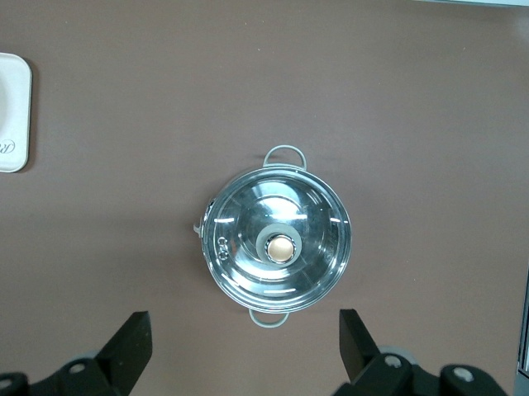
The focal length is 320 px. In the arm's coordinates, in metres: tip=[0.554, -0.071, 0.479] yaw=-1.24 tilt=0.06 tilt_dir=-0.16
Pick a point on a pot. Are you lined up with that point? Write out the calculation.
Pot: at (274, 230)
Spot straight below the gripper: (251, 217)
Error right in the image ~ 0.036 m
Error up in the image ~ -0.007 m
Image right, in the arm's axes = (cos(yaw), sin(yaw)) = (cos(-1.24), sin(-1.24)) = (0.325, -0.946)
Image up, in the arm's axes = (-sin(yaw), cos(yaw)) = (0.946, 0.325)
Move = error right * image right + error up * image up = 0.036 * (0.325, -0.946) + (-0.007) * (0.946, 0.325) = (0.005, -0.036) m
Target = tip + move = (0.554, -0.071) + (0.005, -0.036) = (0.559, -0.107) m
Distance to move = sqrt(0.005**2 + (-0.036)**2) = 0.036 m
Lined up (within 0.02 m)? 0.036 >= 0.02, so no
